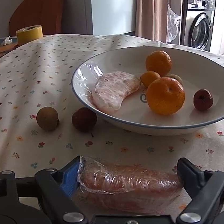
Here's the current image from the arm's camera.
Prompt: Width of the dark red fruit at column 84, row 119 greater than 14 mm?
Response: Yes.

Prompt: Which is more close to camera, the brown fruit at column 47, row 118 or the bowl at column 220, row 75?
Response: The brown fruit.

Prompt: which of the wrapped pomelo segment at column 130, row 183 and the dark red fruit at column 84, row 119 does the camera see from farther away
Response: The dark red fruit.

